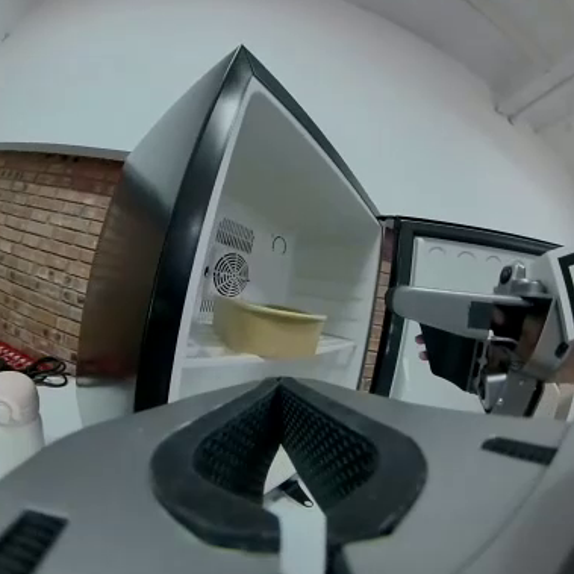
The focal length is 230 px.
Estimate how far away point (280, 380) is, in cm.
10.8
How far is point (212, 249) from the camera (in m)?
0.389
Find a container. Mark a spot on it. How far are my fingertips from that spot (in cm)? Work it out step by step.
Where the fingertips would meet: pixel (287, 363), depth ≈ 11.0 cm
Container: pixel (268, 323), depth ≈ 20.7 cm
Forward = object depth - fingertip depth = 20.7 - 11.0 = 9.7 cm
Right of the fingertips ≈ -1.1 cm
Down from the fingertips ≈ 0.7 cm
Straight-line distance = √(forward² + right² + down²) = √(9.7² + (-1.1)² + 0.7²) = 9.8 cm
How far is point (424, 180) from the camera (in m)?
0.941
